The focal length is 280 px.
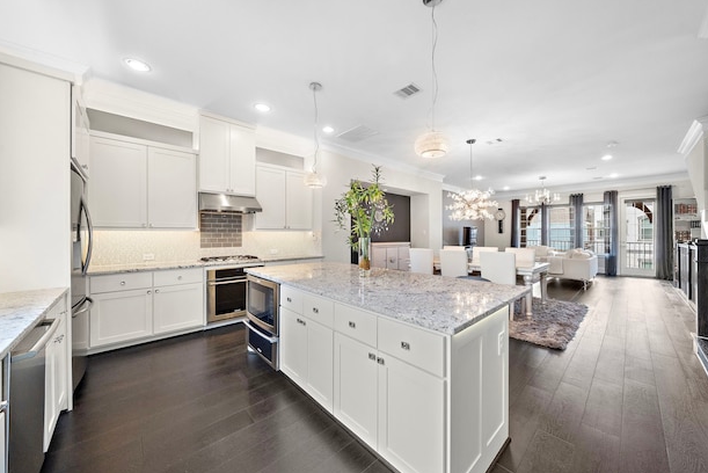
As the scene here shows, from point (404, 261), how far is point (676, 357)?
449 centimetres

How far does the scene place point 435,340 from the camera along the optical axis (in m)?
1.22

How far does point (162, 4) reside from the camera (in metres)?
2.01

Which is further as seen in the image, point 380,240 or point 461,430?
point 380,240

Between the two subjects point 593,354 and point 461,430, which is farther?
point 593,354

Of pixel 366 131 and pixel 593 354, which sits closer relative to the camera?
pixel 593 354

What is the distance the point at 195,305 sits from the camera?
138 inches

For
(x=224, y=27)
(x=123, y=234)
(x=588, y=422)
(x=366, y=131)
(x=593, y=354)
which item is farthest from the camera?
(x=366, y=131)

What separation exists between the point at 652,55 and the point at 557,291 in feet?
15.8

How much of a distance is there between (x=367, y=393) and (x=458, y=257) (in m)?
3.21

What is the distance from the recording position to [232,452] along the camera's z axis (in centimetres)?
166

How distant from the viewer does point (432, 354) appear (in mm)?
1232

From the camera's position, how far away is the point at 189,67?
278cm

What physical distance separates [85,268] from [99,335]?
3.41ft

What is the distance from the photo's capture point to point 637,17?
2024mm

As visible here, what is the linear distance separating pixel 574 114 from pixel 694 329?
3.16 m

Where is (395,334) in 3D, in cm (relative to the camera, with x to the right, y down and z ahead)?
(21, 49, 140)

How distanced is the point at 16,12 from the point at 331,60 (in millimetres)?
2328

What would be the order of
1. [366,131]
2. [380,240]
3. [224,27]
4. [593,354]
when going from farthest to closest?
1. [380,240]
2. [366,131]
3. [593,354]
4. [224,27]

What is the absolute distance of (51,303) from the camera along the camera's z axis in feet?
5.44

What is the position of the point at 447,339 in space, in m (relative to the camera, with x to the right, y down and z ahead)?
(0.40, 0.44, 1.19)

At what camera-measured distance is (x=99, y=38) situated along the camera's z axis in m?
2.38

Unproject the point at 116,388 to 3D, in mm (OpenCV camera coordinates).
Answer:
(-1922, 1237, 2325)
